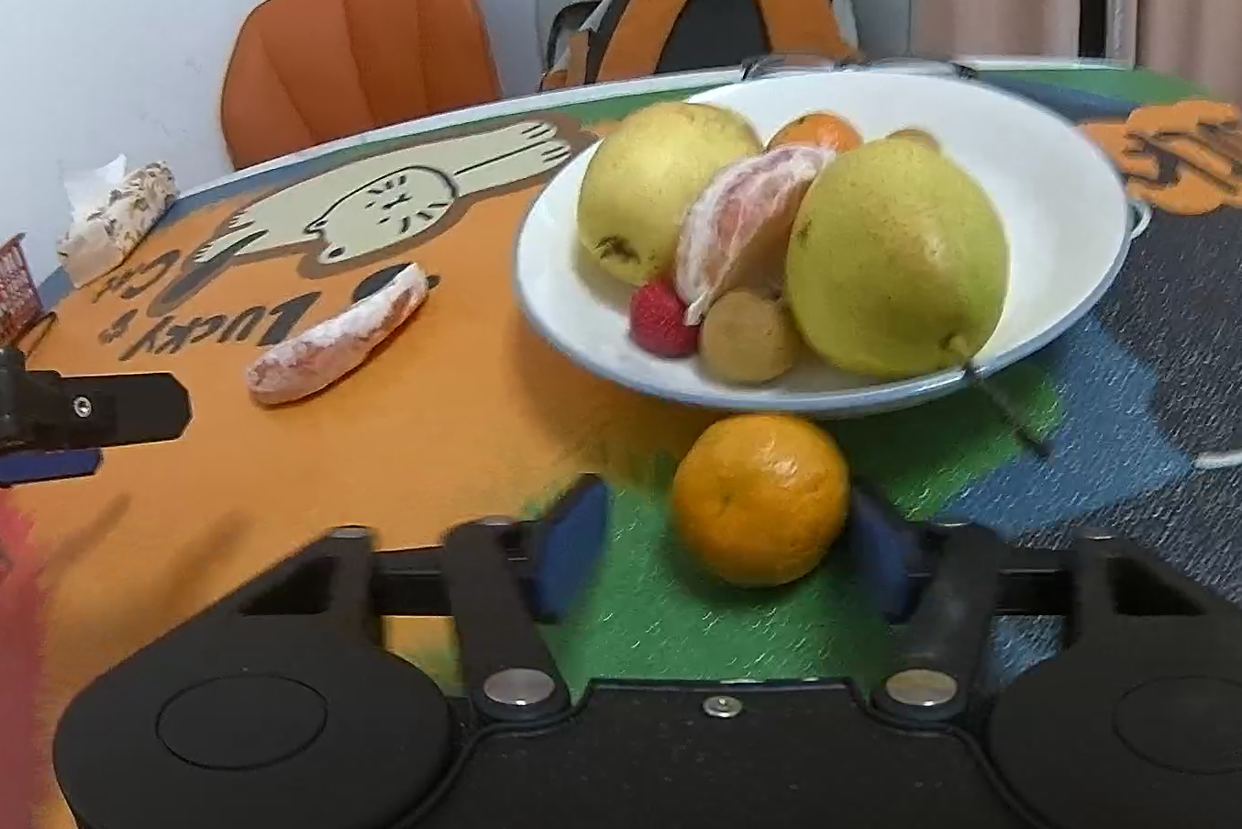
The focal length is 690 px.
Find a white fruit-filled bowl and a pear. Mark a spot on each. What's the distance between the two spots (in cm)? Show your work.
White fruit-filled bowl: pixel (1057, 193), depth ≈ 21.6 cm
Pear: pixel (898, 247), depth ≈ 15.3 cm
Gap in the image plane ≈ 8.2 cm
Depth gap = 21.6 − 15.3 = 6.3 cm
Distance = √(gap in the image plane² + depth gap²) = √(8.2² + 6.3²) = 10.3 cm
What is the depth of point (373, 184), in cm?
41.3
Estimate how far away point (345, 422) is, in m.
0.228
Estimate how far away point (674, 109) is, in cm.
22.2
